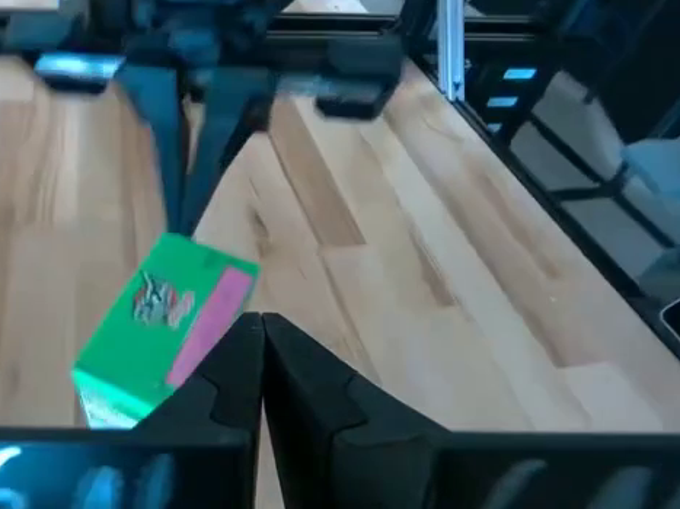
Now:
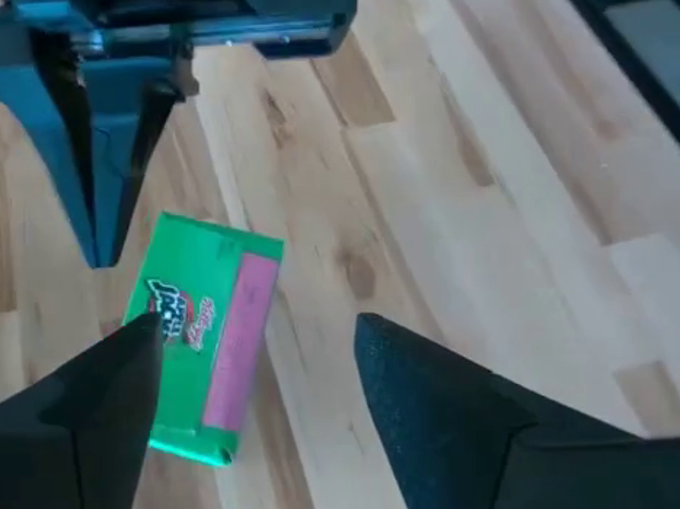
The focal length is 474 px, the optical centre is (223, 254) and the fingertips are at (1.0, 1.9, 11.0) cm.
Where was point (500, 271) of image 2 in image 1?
[461, 380]
